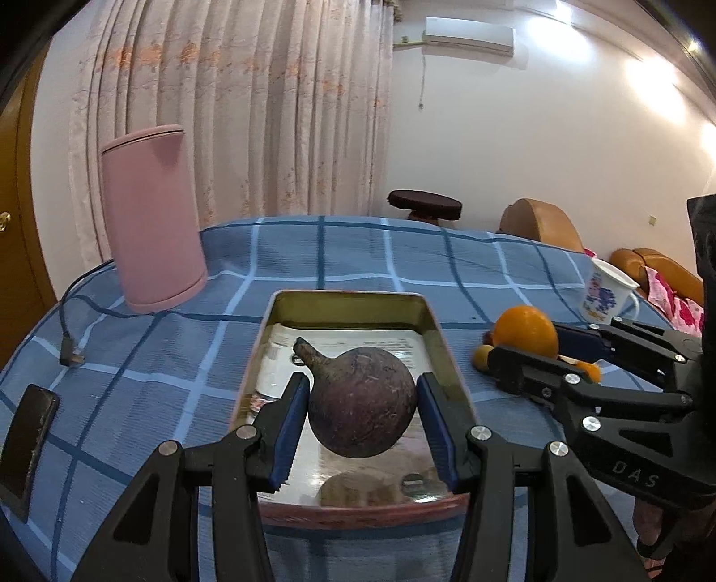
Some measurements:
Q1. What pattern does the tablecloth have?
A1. The tablecloth has a plaid pattern of lighter and darker lines on blue.

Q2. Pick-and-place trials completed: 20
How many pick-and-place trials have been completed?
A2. 20 pick-and-place trials have been completed.

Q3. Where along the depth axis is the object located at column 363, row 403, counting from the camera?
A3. 0.094 metres, roughly.

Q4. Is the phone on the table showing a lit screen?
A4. No, its screen is dark.

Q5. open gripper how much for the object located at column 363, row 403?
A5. roughly 0.043 metres

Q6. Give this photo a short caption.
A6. Gripper holding a dark round item above a tin

